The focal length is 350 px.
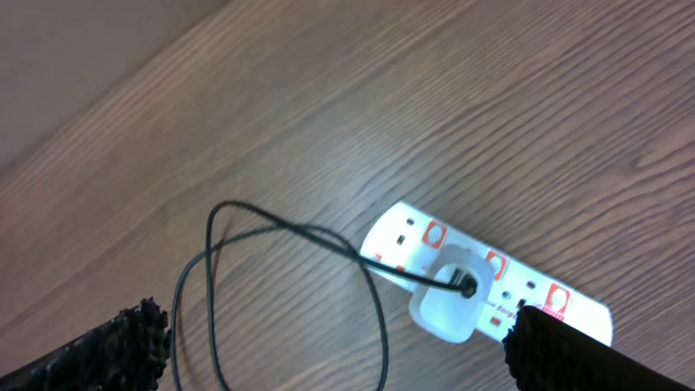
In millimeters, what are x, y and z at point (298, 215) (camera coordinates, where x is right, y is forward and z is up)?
(-45, 347, -21)

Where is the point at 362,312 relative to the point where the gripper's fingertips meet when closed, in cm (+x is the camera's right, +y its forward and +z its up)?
(1.7, 23.1, -7.5)

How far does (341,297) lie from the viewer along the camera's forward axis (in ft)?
1.08

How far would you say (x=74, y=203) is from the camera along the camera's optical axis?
15.47 inches

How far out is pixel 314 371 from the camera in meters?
0.33

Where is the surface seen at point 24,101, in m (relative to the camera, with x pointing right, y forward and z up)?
(-0.330, 0.361, 0.095)

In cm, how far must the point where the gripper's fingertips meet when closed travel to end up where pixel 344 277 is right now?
24.1

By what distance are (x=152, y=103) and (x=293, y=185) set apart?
0.19 m

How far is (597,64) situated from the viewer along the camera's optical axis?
0.32m

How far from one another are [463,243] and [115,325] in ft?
0.88

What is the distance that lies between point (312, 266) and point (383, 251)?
3.01 inches

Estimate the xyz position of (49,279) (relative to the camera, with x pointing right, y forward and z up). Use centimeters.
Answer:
(-32.8, 38.7, -9.5)

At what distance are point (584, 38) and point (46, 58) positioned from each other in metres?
0.51

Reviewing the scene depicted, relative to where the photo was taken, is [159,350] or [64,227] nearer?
[159,350]

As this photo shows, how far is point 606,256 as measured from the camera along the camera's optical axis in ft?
0.97

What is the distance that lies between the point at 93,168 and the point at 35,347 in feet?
0.67

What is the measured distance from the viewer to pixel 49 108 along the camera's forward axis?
0.38 meters

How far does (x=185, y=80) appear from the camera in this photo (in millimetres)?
386

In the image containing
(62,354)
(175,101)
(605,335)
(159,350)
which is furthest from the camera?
(175,101)

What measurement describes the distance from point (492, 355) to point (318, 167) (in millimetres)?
231

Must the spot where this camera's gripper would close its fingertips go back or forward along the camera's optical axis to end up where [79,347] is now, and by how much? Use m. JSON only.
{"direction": "back", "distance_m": 0.028}

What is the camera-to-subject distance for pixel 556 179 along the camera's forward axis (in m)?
0.31

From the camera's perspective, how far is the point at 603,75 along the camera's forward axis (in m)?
0.31

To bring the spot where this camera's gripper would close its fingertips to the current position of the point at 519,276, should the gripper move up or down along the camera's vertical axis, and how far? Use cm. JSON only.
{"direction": "down", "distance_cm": 3.2}

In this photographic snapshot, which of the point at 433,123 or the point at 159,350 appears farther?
the point at 433,123

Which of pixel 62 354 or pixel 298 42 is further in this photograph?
pixel 298 42

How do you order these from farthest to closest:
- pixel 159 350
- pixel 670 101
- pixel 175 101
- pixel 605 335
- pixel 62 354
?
1. pixel 175 101
2. pixel 670 101
3. pixel 605 335
4. pixel 159 350
5. pixel 62 354
